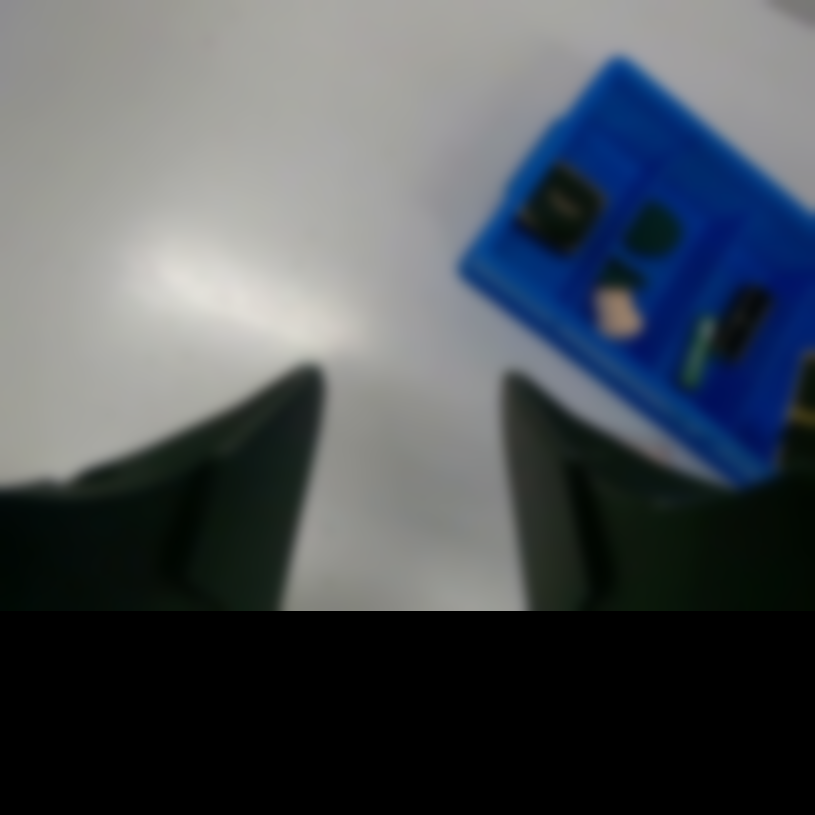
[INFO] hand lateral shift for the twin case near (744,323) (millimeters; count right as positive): 282
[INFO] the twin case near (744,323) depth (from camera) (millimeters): 466
